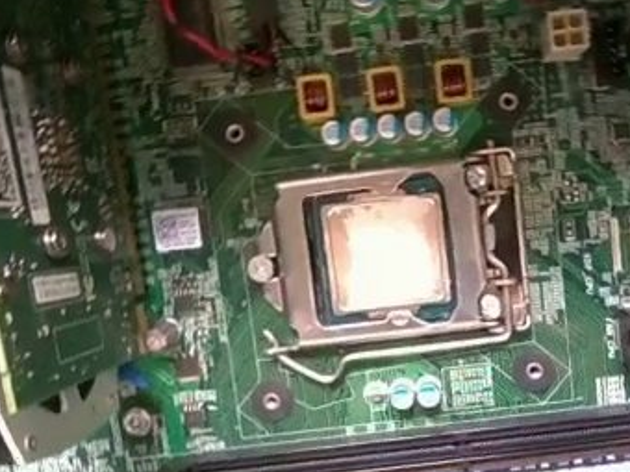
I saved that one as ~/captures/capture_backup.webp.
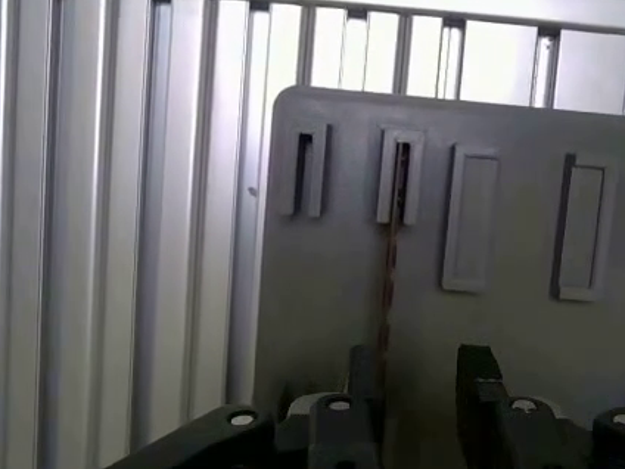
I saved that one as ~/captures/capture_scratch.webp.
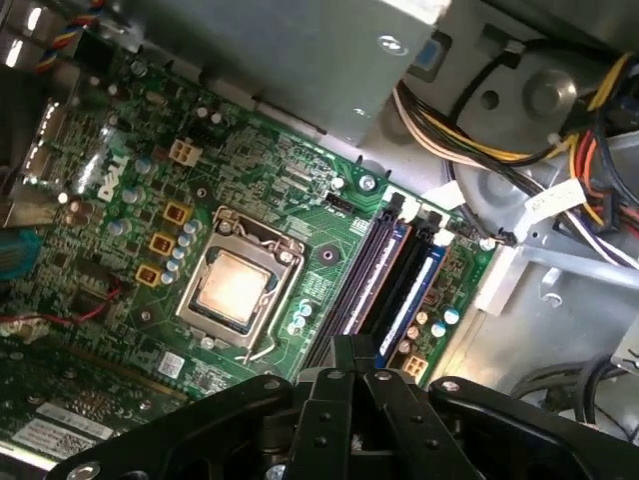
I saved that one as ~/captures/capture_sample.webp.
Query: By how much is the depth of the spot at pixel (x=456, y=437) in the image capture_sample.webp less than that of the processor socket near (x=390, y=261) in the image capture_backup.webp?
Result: 0.093 m
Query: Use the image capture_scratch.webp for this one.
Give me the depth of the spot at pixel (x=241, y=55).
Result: 0.240 m
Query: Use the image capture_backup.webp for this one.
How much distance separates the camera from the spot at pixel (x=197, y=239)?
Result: 0.211 m
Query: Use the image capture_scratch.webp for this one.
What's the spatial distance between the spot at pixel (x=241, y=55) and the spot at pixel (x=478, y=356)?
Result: 0.157 m
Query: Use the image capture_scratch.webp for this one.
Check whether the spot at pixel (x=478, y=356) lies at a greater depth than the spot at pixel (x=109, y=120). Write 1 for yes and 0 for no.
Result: 0
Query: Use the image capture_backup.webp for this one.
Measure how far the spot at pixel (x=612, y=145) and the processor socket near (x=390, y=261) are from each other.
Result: 0.069 m
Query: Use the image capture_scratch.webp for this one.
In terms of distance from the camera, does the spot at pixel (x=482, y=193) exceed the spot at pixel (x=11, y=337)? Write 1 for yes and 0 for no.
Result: 0
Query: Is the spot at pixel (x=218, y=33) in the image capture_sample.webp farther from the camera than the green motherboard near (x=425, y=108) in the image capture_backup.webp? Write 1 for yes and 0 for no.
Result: 0
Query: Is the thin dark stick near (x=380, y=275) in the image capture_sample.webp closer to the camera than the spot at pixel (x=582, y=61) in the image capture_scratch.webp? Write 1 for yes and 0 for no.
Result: 1
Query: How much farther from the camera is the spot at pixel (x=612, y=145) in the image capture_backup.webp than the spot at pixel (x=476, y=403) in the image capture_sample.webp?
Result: 0.092 m
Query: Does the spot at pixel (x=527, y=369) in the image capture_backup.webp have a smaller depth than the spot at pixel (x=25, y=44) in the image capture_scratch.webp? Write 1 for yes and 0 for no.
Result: 1
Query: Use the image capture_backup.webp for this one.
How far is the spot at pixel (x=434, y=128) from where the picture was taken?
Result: 0.200 m
